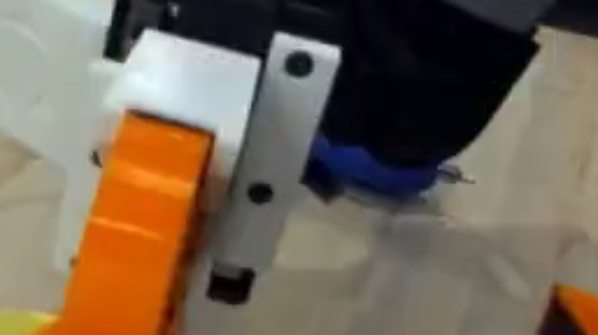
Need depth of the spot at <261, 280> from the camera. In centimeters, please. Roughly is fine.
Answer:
The spot at <261, 280> sits about 47 cm away.
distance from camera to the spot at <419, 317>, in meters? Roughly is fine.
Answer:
I'd estimate 0.47 m.
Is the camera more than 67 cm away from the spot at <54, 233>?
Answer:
No.
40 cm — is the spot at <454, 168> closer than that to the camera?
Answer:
No.
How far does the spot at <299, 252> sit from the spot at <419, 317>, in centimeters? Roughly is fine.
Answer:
About 8 cm.
